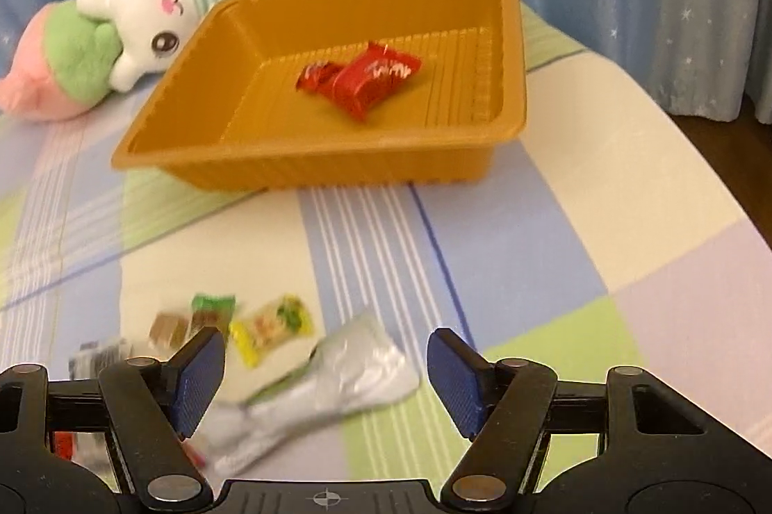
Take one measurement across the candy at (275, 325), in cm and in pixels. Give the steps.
Real size ≈ 4.6 cm
Endpoints: (237, 348), (306, 307)
Size in pixels = √((306 - 237)² + (348 - 307)²) = 80 px
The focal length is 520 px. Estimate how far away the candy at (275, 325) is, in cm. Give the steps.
Distance = focal length × real size / size in pixels = 520 × 4.6 / 80 = 29.9 cm
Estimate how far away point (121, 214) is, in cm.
41.8
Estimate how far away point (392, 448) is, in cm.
22.8
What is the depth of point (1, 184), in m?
0.562
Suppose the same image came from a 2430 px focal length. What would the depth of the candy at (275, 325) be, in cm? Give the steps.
Distance = focal length × real size / size in pixels = 2430 × 4.6 / 80 = 139.7 cm
